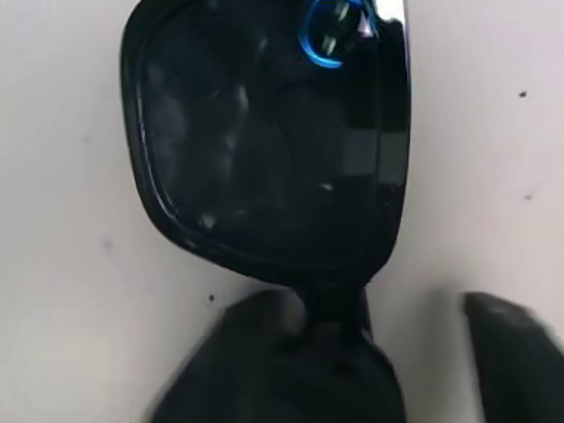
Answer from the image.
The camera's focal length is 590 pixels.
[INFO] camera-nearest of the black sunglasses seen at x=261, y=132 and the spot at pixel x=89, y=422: The black sunglasses seen at x=261, y=132.
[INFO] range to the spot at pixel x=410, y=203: 14 cm.
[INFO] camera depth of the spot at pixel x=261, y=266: 11 cm.
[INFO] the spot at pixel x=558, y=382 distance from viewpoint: 9 cm.
